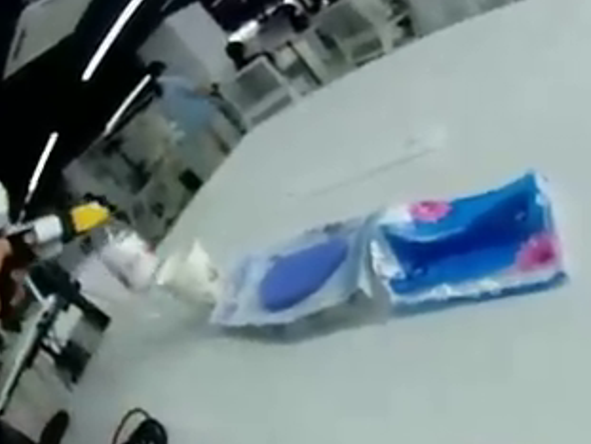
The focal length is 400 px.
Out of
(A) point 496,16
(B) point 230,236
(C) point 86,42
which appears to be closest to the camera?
(B) point 230,236

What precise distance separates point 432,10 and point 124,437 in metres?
1.615

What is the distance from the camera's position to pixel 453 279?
0.846 ft

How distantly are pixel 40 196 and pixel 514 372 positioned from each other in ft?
19.874

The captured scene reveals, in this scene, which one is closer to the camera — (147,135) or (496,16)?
(496,16)

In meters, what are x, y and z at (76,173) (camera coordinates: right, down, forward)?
(-3.101, -0.796, 5.096)

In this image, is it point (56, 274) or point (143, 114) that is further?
point (143, 114)

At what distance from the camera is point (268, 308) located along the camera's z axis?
14.86 inches

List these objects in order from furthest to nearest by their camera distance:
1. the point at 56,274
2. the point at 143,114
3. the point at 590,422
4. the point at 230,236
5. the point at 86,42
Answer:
the point at 143,114 > the point at 86,42 > the point at 56,274 > the point at 230,236 > the point at 590,422

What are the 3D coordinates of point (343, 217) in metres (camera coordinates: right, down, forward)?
(0.052, -0.006, 0.439)

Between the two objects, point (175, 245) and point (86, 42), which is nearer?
point (175, 245)

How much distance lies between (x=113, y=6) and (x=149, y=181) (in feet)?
7.926

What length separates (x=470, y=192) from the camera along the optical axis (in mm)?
325

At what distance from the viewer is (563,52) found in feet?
1.356

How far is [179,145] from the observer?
4879 mm

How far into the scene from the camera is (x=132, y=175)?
5297 millimetres

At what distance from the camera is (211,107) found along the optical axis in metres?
3.734

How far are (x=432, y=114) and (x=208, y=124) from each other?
3531 millimetres

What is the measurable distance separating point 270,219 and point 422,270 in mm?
321

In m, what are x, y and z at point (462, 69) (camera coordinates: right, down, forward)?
(0.249, -0.250, 0.562)

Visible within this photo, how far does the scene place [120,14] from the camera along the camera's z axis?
4.170 metres

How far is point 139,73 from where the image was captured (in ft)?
16.313

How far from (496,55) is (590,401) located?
54.5cm
